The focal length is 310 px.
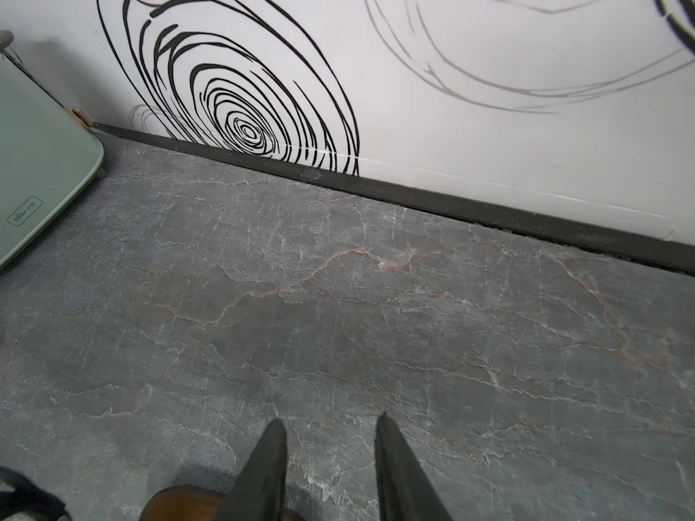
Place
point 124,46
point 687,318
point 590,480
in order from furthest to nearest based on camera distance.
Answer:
point 124,46 → point 687,318 → point 590,480

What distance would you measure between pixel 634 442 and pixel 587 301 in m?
0.084

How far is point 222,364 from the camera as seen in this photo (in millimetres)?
269

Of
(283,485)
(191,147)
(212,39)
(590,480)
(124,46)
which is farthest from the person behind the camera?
(191,147)

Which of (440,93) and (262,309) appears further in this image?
(262,309)

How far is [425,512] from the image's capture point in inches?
2.48

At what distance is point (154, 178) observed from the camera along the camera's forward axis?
39.4 centimetres

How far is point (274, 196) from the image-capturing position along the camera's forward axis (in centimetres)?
34.1

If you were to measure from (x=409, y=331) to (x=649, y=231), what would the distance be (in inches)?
8.07

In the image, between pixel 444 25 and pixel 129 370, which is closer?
pixel 444 25

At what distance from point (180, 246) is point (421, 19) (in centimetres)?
29.9

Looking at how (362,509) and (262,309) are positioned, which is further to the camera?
(262,309)

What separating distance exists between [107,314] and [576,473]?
414 millimetres

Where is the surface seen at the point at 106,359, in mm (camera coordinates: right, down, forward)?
(-236, 90, 293)

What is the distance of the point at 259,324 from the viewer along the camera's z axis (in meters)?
0.279

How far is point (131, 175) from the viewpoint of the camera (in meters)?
0.407

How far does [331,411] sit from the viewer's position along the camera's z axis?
0.238 meters

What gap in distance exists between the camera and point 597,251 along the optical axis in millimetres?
258

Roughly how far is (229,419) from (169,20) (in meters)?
0.342

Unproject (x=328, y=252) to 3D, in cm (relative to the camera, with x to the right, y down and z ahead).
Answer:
(-1.9, -0.7, 29.7)

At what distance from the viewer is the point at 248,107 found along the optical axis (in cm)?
34.1

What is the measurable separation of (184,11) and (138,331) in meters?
0.283

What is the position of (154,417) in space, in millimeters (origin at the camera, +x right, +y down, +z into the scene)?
(-165, 125, 260)
